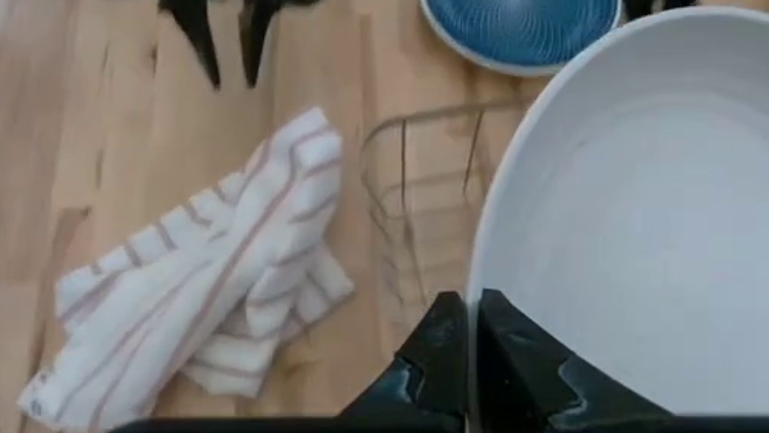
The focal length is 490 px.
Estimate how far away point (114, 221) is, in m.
0.476
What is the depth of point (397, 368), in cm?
7.0
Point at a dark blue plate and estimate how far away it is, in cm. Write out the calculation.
Location: (518, 17)
Edge pixels: (429, 21), (617, 21)
Span in the image = 617 - 429 = 188 px
Real span ~ 20.9 cm
Distance = focal length * real span / span in the image = 490 * 20.9 / 188 = 54.5 cm
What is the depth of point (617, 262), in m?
0.133
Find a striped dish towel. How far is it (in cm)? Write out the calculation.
Location: (208, 290)
Edge pixels: (37, 418), (330, 219)
Span in the image = sqrt((330 - 37)**2 + (418 - 219)**2) = 354 px
Real span ~ 30.6 cm
Distance = focal length * real span / span in the image = 490 * 30.6 / 354 = 42.4 cm
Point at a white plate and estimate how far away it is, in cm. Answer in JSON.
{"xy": [687, 242], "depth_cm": 13.9}
